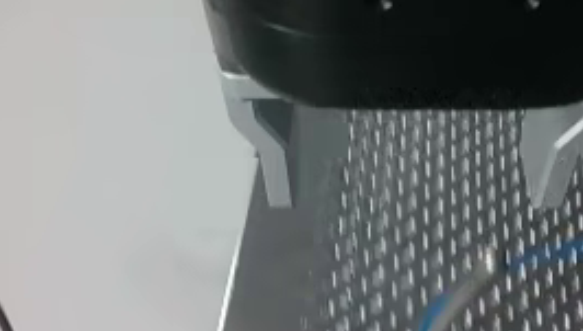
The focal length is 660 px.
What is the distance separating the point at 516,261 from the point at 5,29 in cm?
41.9

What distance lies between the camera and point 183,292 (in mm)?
425

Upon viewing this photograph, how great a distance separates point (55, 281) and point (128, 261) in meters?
0.042

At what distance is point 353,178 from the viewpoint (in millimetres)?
476

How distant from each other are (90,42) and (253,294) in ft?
0.823

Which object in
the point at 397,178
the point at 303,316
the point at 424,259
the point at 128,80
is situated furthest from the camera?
the point at 128,80

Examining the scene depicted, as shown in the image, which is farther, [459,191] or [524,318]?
[459,191]

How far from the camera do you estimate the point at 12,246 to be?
43.3 centimetres

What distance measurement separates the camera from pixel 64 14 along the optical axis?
556mm

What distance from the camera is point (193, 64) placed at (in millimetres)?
541

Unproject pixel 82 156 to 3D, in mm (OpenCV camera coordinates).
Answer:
(-142, -6, 476)

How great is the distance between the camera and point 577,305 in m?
0.443

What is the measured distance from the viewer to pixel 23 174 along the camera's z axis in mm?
464

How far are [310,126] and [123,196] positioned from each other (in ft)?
0.456

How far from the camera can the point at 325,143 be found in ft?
1.605

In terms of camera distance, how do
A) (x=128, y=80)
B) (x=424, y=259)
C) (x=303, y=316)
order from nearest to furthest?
(x=303, y=316), (x=424, y=259), (x=128, y=80)

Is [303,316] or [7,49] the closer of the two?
[303,316]

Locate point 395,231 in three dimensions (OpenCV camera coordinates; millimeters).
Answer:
(72, 46, 457)

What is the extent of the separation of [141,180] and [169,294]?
88 millimetres

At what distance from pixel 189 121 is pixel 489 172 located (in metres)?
0.229

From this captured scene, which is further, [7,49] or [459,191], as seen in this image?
[7,49]

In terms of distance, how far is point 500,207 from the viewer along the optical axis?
47.8 centimetres

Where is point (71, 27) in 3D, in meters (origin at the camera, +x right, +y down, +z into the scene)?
(-0.172, -0.109, 0.548)
